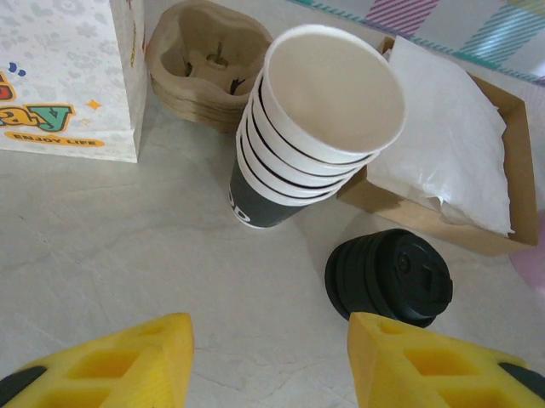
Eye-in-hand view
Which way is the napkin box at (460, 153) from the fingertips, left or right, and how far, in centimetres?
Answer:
right: 22.1 centimetres
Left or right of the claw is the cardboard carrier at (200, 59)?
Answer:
left
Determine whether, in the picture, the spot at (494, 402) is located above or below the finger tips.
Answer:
below
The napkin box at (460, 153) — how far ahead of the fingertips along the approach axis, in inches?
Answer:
approx. 11.8 inches
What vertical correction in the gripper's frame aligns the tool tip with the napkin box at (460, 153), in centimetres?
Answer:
down: 4.1 centimetres
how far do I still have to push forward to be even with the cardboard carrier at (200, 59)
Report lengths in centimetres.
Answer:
approx. 29.7 centimetres
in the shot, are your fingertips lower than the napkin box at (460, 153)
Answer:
yes
